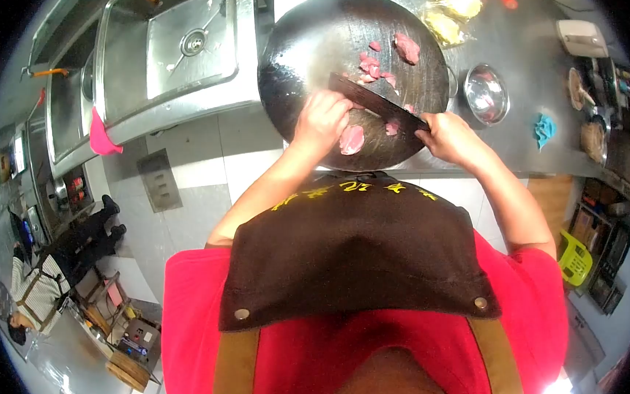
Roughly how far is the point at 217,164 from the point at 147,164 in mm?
583

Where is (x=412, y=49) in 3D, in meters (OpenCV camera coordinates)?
(0.177, -0.274, 0.320)

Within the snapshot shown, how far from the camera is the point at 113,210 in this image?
1.30 metres

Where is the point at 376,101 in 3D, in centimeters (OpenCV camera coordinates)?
(11.2, -17.7, 37.6)

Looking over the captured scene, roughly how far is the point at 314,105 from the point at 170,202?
1435mm

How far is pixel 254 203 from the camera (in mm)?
320

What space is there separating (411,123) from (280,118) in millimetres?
247

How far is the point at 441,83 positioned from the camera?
1.189 ft

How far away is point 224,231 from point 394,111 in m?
0.36

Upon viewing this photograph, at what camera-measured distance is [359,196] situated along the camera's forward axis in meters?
0.23

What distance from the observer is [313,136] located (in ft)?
1.14

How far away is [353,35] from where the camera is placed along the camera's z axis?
0.33 meters

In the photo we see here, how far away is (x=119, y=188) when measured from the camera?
1267 millimetres

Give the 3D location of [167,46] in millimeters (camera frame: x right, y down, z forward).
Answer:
(-538, -561, 548)

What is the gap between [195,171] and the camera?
126.5 centimetres

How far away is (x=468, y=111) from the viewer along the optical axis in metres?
0.43

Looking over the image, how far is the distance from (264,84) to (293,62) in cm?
6.6
